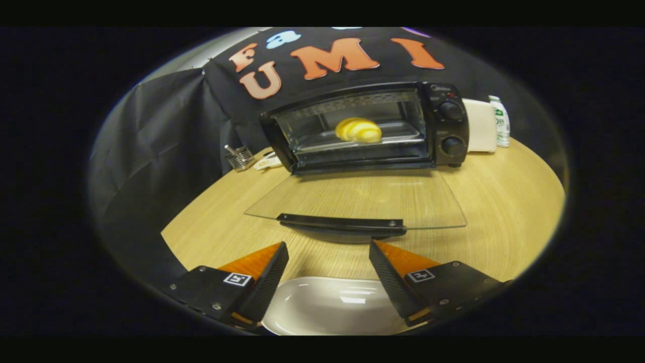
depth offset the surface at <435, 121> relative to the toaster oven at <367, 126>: -5 cm
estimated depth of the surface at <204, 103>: 71 cm
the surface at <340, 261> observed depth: 17 cm
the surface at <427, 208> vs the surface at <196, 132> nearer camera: the surface at <427, 208>
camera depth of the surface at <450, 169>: 24 cm
